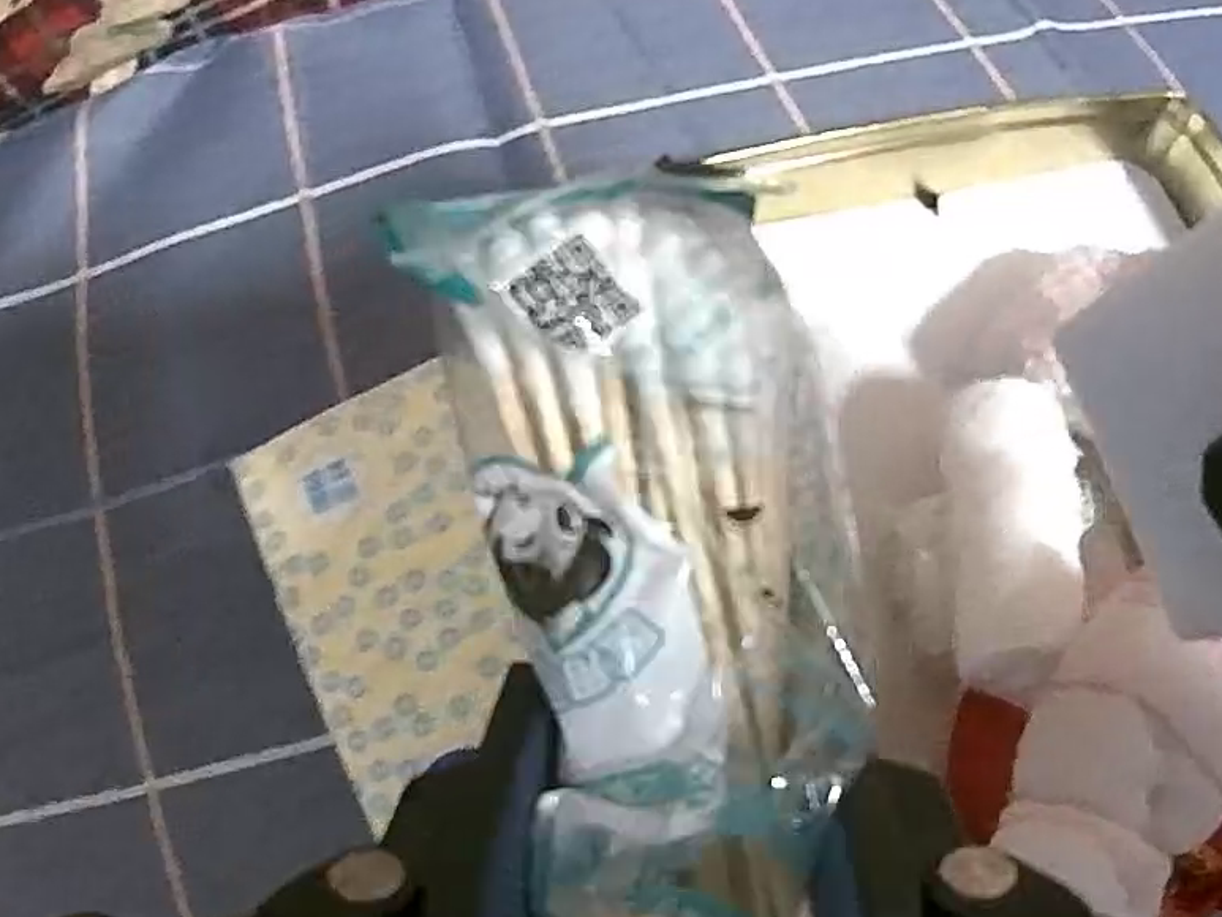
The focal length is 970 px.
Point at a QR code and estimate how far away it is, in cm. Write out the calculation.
Position in the image: (565, 291)
Edge pixels: (539, 258), (606, 341)
Size in pixels = √((606 - 539)² + (341 - 258)²) = 107 px
Actual size ≈ 1.1 cm
Distance from the camera = focal length × actual size / size in pixels = 970 × 1.1 / 107 = 10.0 cm
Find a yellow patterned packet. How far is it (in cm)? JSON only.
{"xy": [364, 519], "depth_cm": 21.5}
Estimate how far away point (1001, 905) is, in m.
0.072
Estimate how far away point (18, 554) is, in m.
0.261
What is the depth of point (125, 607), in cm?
25.8
